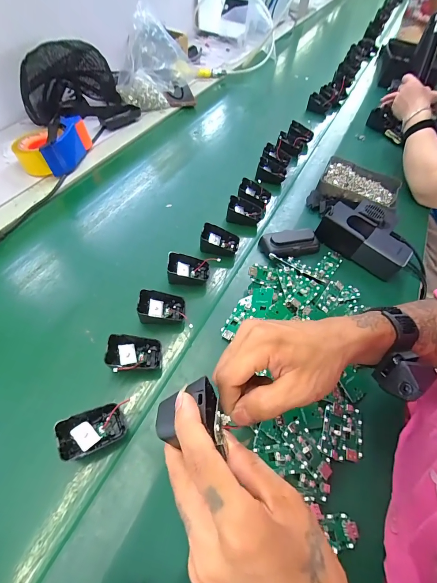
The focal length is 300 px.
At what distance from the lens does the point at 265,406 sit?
21.2cm

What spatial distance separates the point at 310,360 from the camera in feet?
0.720

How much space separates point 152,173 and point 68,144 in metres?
0.177

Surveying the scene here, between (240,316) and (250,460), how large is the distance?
0.832 feet

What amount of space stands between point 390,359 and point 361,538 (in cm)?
19.7

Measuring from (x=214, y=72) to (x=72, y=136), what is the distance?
0.615 metres

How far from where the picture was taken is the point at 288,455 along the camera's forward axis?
33.8cm

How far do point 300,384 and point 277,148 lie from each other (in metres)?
0.640

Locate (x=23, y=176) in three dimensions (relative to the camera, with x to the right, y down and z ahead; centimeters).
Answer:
(-40.7, -23.9, 61.8)

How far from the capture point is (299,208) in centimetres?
62.9

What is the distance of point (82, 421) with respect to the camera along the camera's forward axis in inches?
13.44

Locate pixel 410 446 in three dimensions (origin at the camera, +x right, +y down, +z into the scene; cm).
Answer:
(21.2, 17.1, 32.7)

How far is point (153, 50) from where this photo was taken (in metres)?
0.750

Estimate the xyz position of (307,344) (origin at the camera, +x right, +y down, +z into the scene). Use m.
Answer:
(0.066, 0.040, 0.222)

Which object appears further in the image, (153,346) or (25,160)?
(25,160)

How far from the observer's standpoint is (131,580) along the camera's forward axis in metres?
0.280

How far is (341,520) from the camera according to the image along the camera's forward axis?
1.047ft

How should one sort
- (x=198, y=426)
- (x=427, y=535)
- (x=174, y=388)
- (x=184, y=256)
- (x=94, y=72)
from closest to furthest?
(x=198, y=426) → (x=427, y=535) → (x=174, y=388) → (x=184, y=256) → (x=94, y=72)

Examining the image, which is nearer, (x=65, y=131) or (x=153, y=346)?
(x=153, y=346)

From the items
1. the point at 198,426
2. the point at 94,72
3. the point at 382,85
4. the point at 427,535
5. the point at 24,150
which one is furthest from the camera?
the point at 382,85

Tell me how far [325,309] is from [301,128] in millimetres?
564

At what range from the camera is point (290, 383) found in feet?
0.706
